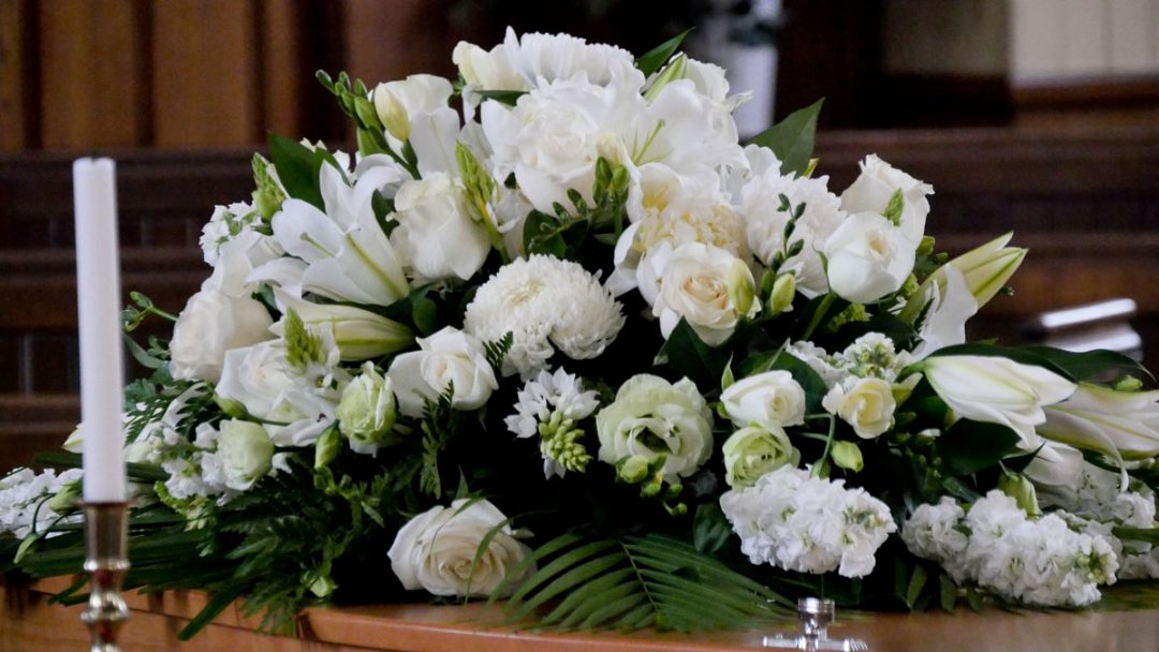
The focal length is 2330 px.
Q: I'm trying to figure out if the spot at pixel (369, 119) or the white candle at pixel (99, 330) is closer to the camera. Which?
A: The white candle at pixel (99, 330).
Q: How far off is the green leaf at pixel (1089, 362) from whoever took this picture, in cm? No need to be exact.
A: 202 cm.
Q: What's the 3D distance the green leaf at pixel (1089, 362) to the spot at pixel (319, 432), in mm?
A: 668 mm.
